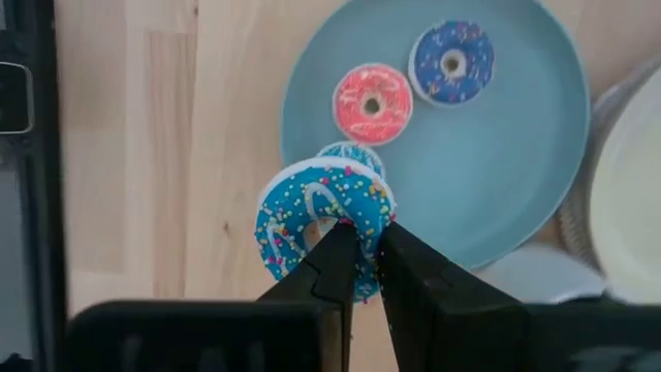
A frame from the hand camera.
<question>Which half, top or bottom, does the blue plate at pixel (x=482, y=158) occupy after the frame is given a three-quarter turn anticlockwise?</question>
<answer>Bottom</answer>
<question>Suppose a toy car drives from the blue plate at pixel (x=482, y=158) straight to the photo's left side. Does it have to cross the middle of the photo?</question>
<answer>Yes</answer>
